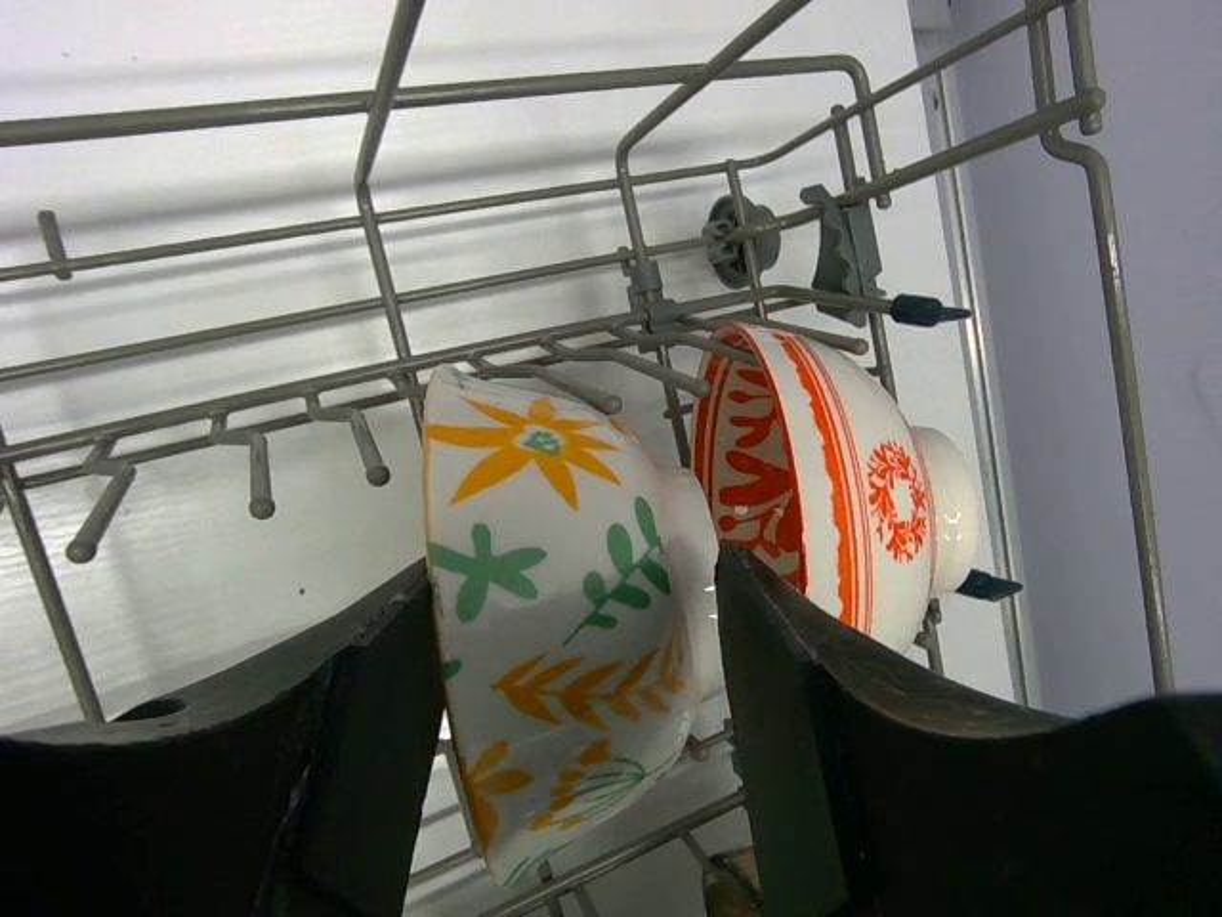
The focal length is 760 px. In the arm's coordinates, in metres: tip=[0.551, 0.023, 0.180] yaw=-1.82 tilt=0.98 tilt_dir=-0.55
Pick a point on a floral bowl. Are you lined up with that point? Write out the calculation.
Floral bowl: at (554, 631)
Where the gripper would land, going straight down: (588, 561)
Offset right in the picture ~ -0.012 m
Offset up in the picture ~ -0.010 m
Picture right, in the arm's axes = (cos(yaw), sin(yaw)) = (cos(-1.82), sin(-1.82)) = (-0.247, -0.969)
Picture up, in the arm's axes = (-sin(yaw), cos(yaw)) = (0.969, -0.247)
Move = offset right * picture right + offset up * picture up = -0.012 * (-0.247, -0.969) + (-0.010) * (0.969, -0.247) = (-0.007, 0.014) m
Goal = tip + move = (0.551, 0.023) + (-0.007, 0.014) = (0.544, 0.037) m
Distance to move = sqrt((-0.007)**2 + 0.014**2) = 0.016 m
Lined up (within 0.02 m)? 0.016 < 0.02, so yes
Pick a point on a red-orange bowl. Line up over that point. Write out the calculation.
Red-orange bowl: at (823, 478)
Where the gripper would land, going straight down: (588, 561)
Offset right in the picture ~ 0.052 m
Offset up in the picture ~ 0.016 m
Picture right, in the arm's axes = (cos(yaw), sin(yaw)) = (cos(-1.82), sin(-1.82)) = (-0.247, -0.969)
Picture up, in the arm's axes = (-sin(yaw), cos(yaw)) = (0.969, -0.247)
Move = offset right * picture right + offset up * picture up = 0.052 * (-0.247, -0.969) + 0.016 * (0.969, -0.247) = (0.003, -0.054) m
Goal = tip + move = (0.551, 0.023) + (0.003, -0.054) = (0.554, -0.031) m
Distance to move = sqrt(0.003**2 + (-0.054)**2) = 0.054 m
Lined up already (within 0.02 m)? 0.054 >= 0.02, so no
